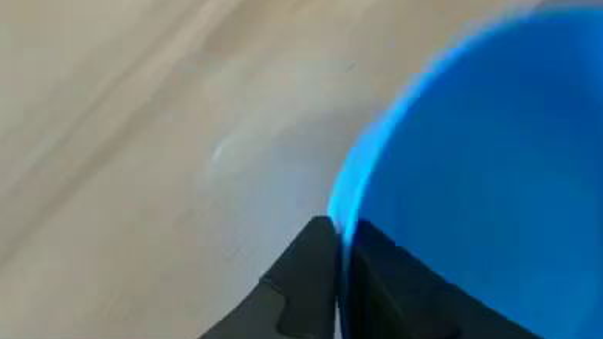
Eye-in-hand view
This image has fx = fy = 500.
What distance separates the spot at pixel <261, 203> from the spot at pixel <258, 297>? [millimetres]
74 mm.
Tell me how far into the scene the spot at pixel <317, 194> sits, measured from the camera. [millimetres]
146 mm.
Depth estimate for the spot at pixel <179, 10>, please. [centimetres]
13.5 cm.
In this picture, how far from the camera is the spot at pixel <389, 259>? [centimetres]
8.4 cm.
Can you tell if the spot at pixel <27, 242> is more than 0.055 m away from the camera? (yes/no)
Yes.
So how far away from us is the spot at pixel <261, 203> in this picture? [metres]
0.142 m.
